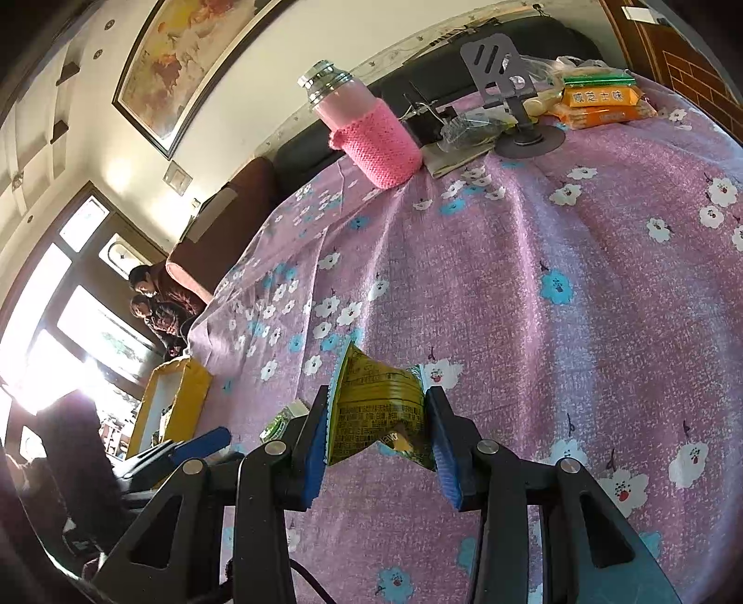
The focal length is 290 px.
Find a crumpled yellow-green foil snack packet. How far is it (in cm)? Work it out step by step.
Location: (376, 409)
Edges: (328, 403), (424, 406)
Size in pixels = √((424 - 328)² + (406 - 403)²) = 96 px
Actual size ≈ 3.6 cm
Distance = focal length · actual size / size in pixels = 290 · 3.6 / 96 = 10.9 cm
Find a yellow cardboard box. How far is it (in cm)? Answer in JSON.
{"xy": [179, 395], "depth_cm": 29.6}
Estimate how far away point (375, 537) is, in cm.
11.9
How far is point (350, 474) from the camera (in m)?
0.152
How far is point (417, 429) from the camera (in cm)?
9.7
